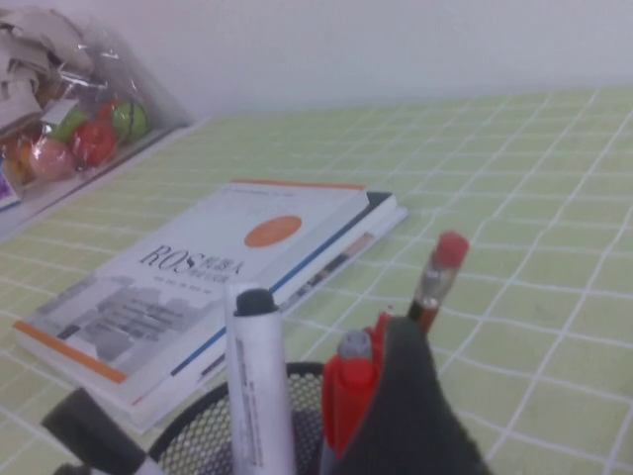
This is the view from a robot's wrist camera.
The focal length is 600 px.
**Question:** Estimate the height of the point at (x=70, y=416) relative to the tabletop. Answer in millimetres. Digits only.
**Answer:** 137

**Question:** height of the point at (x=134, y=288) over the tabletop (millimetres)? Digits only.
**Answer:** 37

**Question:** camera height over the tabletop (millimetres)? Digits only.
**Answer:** 237

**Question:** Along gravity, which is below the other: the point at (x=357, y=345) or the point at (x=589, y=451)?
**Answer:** point at (x=589, y=451)

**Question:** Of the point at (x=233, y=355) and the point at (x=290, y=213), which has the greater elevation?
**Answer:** point at (x=233, y=355)

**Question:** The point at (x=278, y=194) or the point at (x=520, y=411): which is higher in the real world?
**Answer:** point at (x=278, y=194)

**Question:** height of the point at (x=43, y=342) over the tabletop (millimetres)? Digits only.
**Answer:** 35

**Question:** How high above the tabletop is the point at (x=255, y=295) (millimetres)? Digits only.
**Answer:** 136

